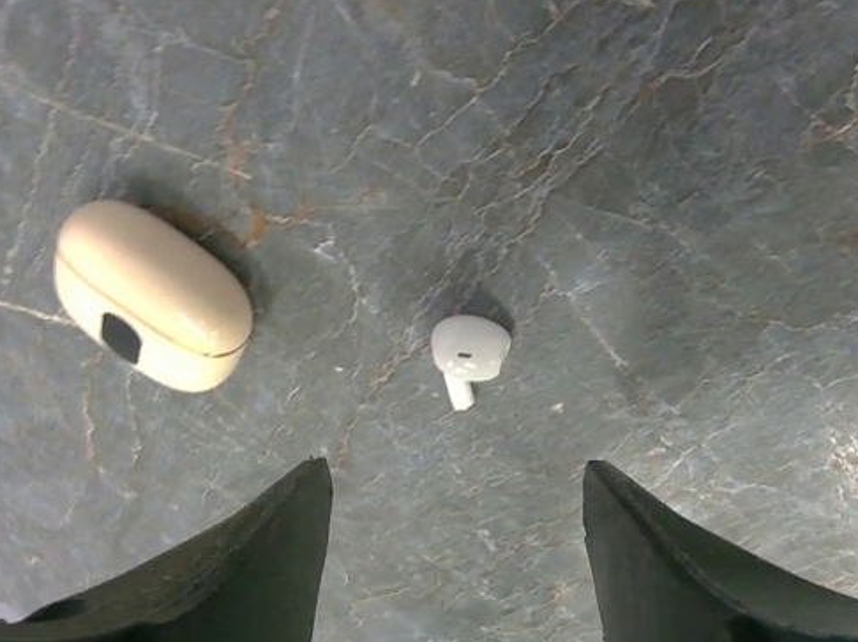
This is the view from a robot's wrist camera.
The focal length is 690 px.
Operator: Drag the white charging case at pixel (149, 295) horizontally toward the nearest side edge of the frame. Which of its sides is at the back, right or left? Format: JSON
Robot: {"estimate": "right"}
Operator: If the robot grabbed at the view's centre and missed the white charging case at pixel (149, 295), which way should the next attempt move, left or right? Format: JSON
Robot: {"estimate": "left"}
